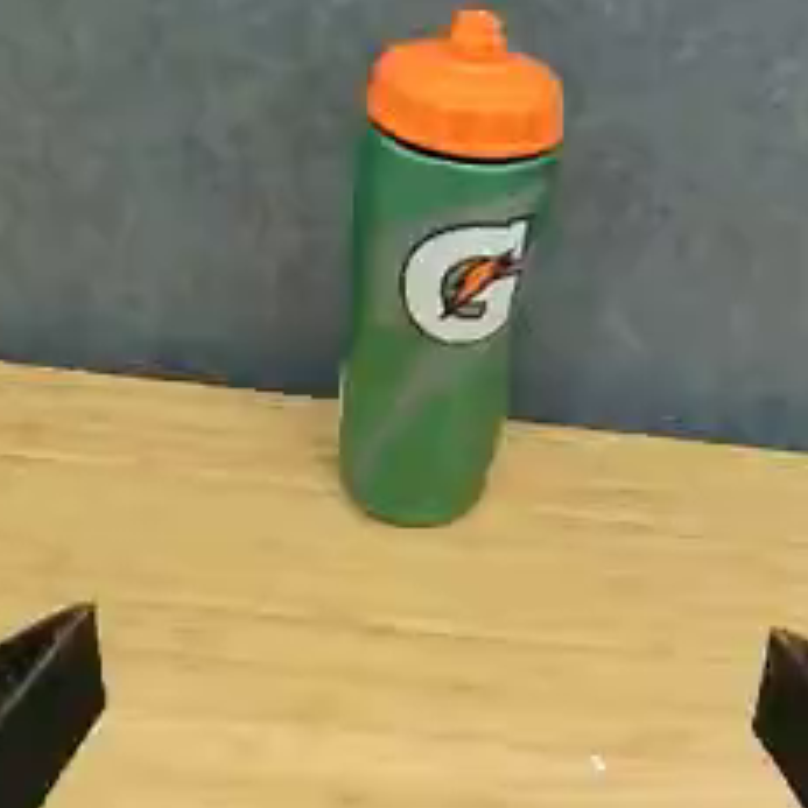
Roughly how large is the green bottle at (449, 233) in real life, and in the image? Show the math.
Actual size ≈ 21.5 cm
Edge pixels: (413, 521), (477, 11)
Size in pixels = √((477 - 413)² + (521 - 11)²) = 514 px
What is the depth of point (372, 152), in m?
0.295
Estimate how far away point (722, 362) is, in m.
0.474
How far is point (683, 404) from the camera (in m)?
0.495
